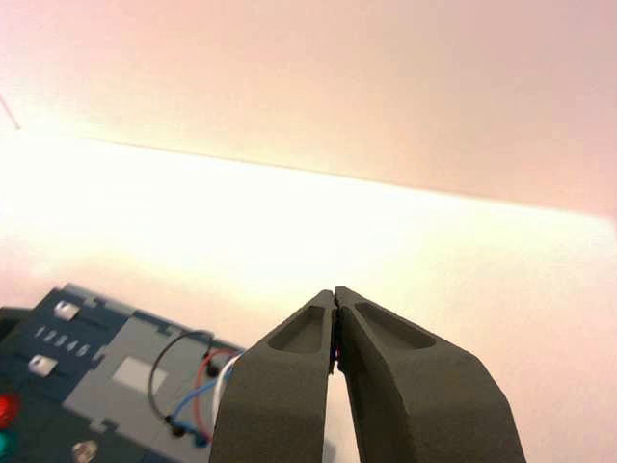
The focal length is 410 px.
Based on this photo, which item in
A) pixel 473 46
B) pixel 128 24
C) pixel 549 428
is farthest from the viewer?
pixel 128 24

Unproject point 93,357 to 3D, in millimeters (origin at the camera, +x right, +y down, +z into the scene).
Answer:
(-217, 128, 413)

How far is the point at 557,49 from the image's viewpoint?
1.585ft

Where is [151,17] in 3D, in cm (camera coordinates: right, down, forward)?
(-22.7, -31.1, 59.5)

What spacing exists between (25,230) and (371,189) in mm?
562

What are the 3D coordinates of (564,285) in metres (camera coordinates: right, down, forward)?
(0.342, 0.073, 0.542)

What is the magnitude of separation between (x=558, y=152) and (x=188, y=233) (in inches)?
21.70

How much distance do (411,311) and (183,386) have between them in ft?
0.94

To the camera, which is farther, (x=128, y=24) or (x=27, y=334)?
(x=128, y=24)

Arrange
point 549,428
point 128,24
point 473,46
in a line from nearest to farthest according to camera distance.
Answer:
point 549,428 < point 473,46 < point 128,24

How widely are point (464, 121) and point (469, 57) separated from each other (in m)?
0.09

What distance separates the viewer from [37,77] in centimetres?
73.3

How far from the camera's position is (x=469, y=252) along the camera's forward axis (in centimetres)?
58.8

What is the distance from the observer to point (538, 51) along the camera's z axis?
49.1 cm

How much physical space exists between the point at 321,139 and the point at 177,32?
26.3cm

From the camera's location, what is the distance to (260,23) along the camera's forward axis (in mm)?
556

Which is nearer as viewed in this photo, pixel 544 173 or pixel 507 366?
pixel 507 366

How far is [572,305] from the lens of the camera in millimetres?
521

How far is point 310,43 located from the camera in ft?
1.83

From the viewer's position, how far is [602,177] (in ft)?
1.90

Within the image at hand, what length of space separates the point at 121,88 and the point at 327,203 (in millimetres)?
402

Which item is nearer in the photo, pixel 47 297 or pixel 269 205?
pixel 47 297

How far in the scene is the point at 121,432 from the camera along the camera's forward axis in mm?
362
